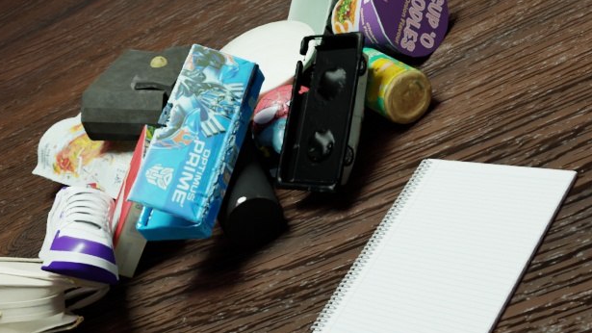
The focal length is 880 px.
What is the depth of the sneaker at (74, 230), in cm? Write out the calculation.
Edges: (81, 186), (81, 279)
True span across the line of sight: about 11.1 cm
Span in pixels = 279 - 186 = 93 px
Depth = focal length * true span / span in pixels = 880 * 11.1 / 93 = 105.0 cm
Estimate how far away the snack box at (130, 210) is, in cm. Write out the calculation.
Edges: (136, 142), (130, 277)
True span across the line of sight: about 17.5 cm
Span in pixels = sqrt((136 - 130)^2 + (277 - 142)^2) = 135 px
Depth = focal length * true span / span in pixels = 880 * 17.5 / 135 = 114.1 cm
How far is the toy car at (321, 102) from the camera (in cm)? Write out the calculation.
Edges: (339, 33), (311, 192)
True span across the line of sight: about 19.0 cm
Span in pixels = sqrt((339 - 311)^2 + (192 - 33)^2) = 161 px
Depth = focal length * true span / span in pixels = 880 * 19.0 / 161 = 103.9 cm
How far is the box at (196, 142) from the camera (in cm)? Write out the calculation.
Edges: (226, 53), (159, 240)
True span across the line of sight: about 23.0 cm
Span in pixels = sqrt((226 - 159)^2 + (240 - 53)^2) = 199 px
Depth = focal length * true span / span in pixels = 880 * 23.0 / 199 = 101.7 cm
